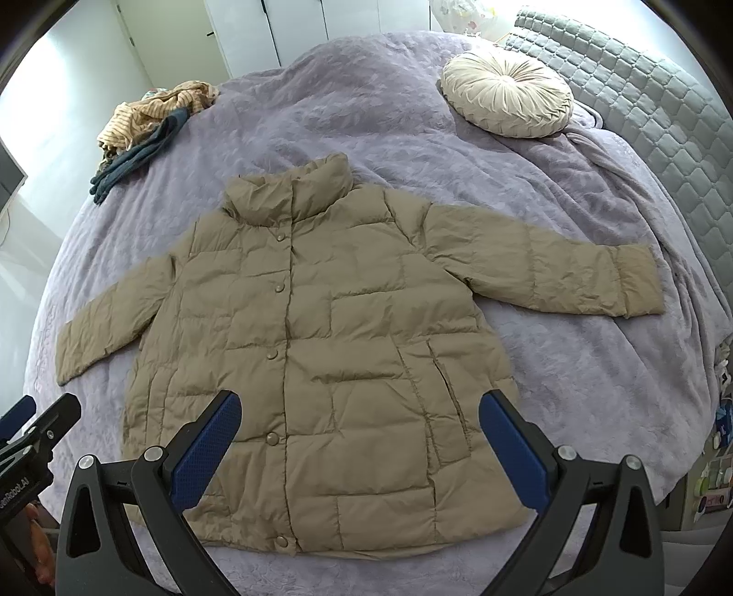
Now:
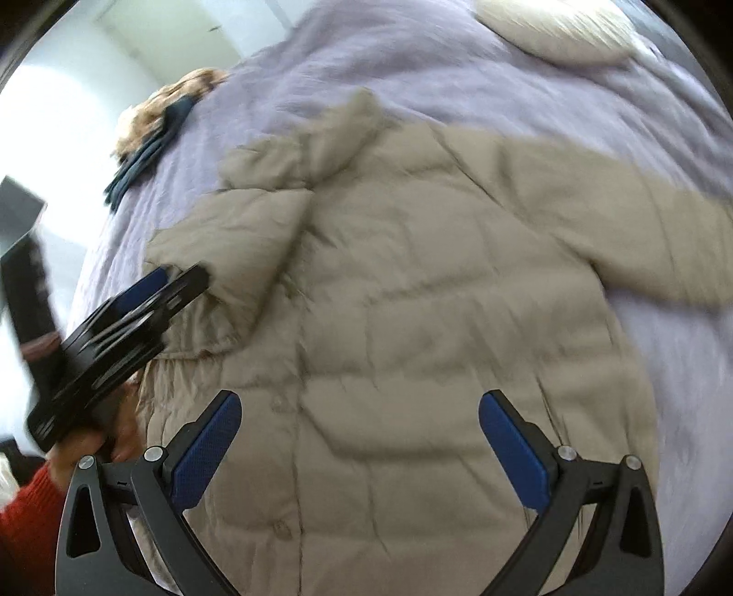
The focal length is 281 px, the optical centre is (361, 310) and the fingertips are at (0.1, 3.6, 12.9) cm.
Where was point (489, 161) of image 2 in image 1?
[414, 219]
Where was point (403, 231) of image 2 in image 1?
[353, 258]
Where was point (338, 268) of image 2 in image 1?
[311, 276]
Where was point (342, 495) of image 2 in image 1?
[314, 406]
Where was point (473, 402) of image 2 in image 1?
[390, 352]
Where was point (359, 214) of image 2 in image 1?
[326, 244]
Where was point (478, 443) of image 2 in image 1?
[394, 372]
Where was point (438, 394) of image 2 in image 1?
[370, 347]
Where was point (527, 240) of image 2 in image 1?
[428, 270]
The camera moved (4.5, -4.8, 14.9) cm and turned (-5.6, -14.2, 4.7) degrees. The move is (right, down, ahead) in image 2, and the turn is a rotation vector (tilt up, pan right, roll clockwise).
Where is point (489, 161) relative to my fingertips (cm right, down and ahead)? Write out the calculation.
Match in image 1: (414, 219)
Lens distortion: too large to triangulate
Depth by eye ≈ 22.2 cm
Right of the camera ≈ 12.4 cm
Down from the camera ≈ -14.3 cm
From the fingertips = (right, down, depth) - fingertips = (12.4, -14.3, 22.2) - (0.1, 3.6, 12.9) = (12.3, -17.9, 9.3) cm
Would the fingertips close on that exact spot? no
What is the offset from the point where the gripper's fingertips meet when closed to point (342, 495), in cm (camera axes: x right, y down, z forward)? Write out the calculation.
Match in image 1: (314, 406)
Lens distortion: too large to triangulate
Depth by eye ≈ 16.1 cm
Right of the camera ≈ -1.3 cm
Down from the camera ≈ 12.5 cm
From the fingertips = (right, down, depth) - fingertips = (-1.3, 12.5, 16.1) - (0.1, 3.6, 12.9) = (-1.4, 8.9, 3.2) cm
Would the fingertips close on that exact spot? no
